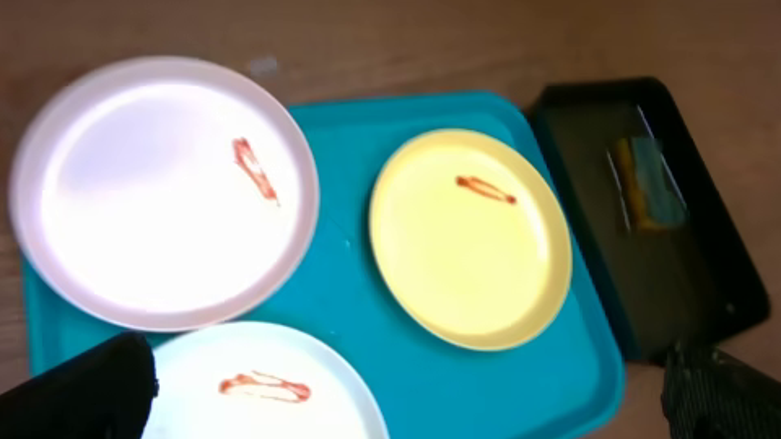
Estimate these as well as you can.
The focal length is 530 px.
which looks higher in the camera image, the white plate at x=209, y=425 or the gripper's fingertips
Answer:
the gripper's fingertips
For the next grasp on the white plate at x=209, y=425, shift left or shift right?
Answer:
left
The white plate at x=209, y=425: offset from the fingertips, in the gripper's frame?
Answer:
left by 12.4 cm / down by 21.2 cm / forward by 15.2 cm
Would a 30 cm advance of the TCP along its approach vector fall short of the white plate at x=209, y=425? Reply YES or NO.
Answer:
NO
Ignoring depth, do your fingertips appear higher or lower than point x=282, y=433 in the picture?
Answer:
higher
